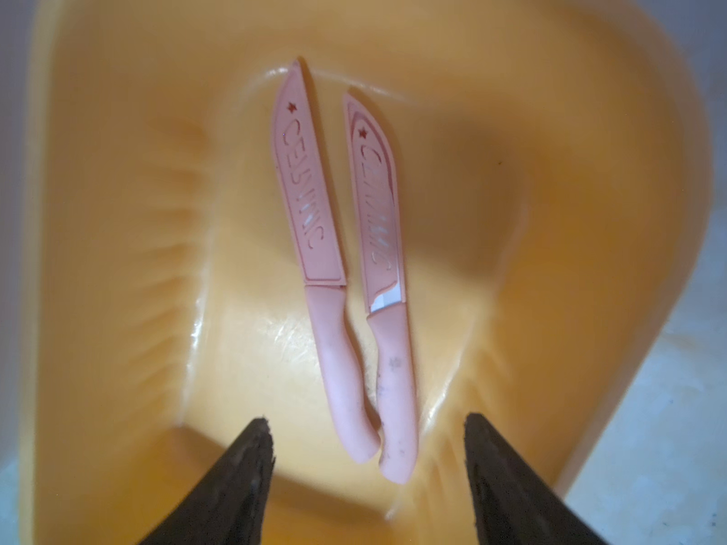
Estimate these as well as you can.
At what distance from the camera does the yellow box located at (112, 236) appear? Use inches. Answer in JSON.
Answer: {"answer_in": 4}
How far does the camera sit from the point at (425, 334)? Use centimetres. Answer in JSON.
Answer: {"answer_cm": 15}
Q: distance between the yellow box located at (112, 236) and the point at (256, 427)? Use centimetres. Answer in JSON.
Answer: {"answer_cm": 9}
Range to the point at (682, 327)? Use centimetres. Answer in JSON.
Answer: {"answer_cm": 14}
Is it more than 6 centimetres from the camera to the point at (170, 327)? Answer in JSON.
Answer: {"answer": true}
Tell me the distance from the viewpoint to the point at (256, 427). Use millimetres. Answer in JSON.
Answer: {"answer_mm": 88}
